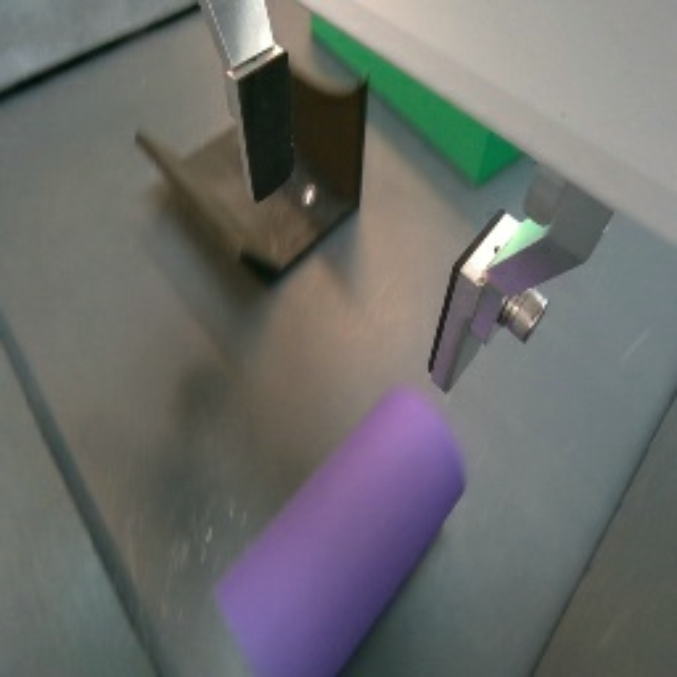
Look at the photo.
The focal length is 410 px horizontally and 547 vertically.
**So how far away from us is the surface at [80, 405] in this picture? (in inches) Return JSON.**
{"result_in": 9.0}

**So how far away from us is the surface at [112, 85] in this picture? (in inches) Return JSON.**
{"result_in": 14.7}

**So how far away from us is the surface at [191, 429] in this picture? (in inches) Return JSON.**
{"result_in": 8.8}

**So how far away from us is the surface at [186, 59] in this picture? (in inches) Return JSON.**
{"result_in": 15.5}

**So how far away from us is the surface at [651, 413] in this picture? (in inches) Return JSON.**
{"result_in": 9.0}

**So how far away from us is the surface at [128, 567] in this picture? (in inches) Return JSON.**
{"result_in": 7.5}

